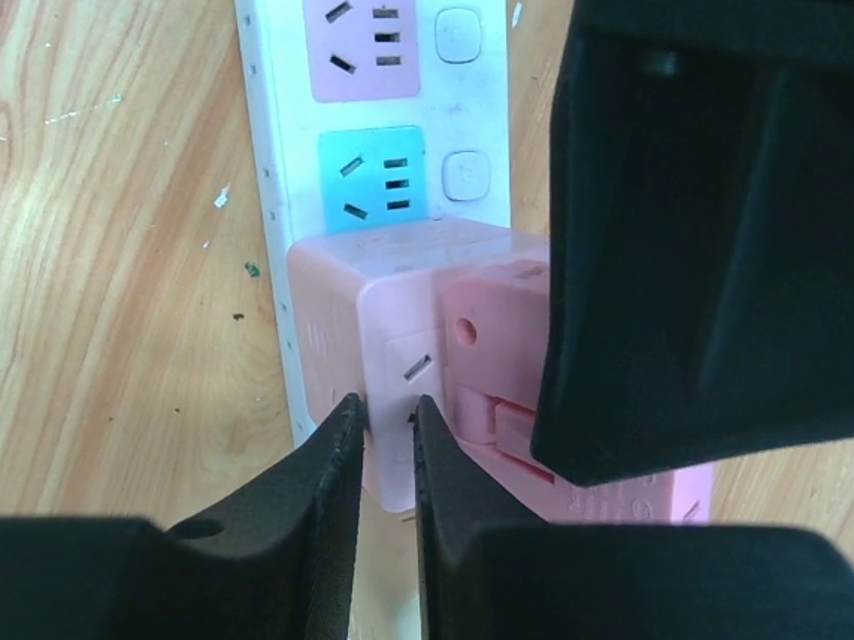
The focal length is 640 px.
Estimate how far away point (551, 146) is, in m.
0.082
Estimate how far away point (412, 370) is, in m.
0.149
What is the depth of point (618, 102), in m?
0.078
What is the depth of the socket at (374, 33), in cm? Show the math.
Real size ≈ 3.2 cm
Edges: (307, 38), (416, 31)
Apparent size = √((416 - 307)² + (38 - 31)²) = 109 px
Distance from the camera = focal length × real size / apparent size = 640 × 3.2 / 109 = 18.8 cm
